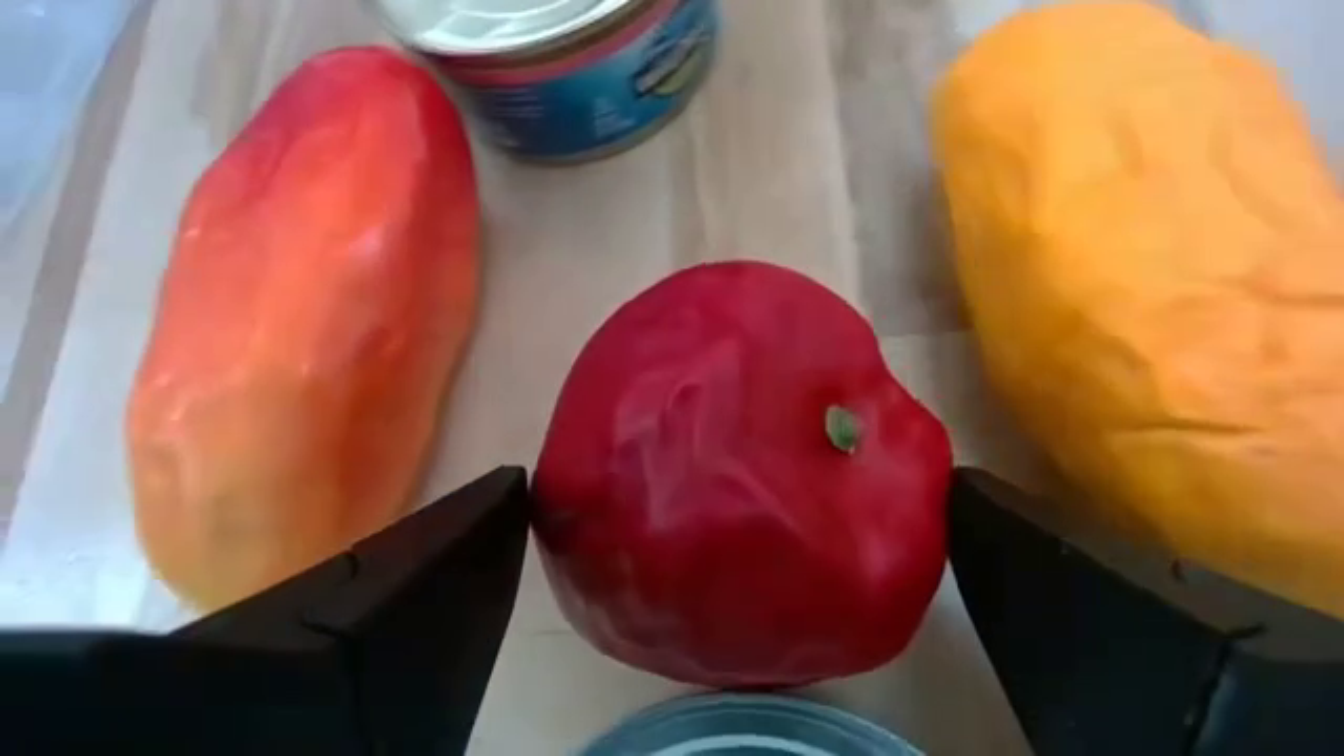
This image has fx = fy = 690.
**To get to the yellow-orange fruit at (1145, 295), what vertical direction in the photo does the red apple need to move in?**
up

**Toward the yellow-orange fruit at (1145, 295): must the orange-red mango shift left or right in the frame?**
right

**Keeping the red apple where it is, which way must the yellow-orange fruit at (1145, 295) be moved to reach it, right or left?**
left

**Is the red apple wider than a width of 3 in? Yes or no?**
no

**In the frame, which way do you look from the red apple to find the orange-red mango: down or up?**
up

